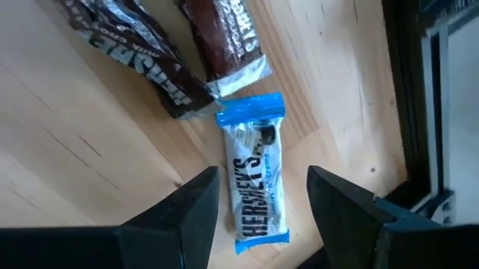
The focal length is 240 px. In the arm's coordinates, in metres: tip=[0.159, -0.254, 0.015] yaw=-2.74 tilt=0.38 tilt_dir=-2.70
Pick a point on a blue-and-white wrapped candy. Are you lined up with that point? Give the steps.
Blue-and-white wrapped candy: at (253, 179)
Going straight down, the gripper lands at: (256, 164)
Gap right in the image: about -0.002 m
Gap up in the image: about -0.009 m
Image right, in the arm's axes = (cos(yaw), sin(yaw)) = (cos(-2.74), sin(-2.74)) = (-0.920, -0.391)
Image up, in the arm's axes = (-sin(yaw), cos(yaw)) = (0.391, -0.920)
Move = gap right * image right + gap up * image up = -0.002 * (-0.920, -0.391) + (-0.009) * (0.391, -0.920) = (-0.002, 0.009) m
New position = tip + move = (0.159, -0.254) + (-0.002, 0.009) = (0.157, -0.245) m
Length of the move = sqrt((-0.002)^2 + 0.009^2) = 0.009 m
Lined up (within 0.02 m)? 0.009 < 0.02, so yes
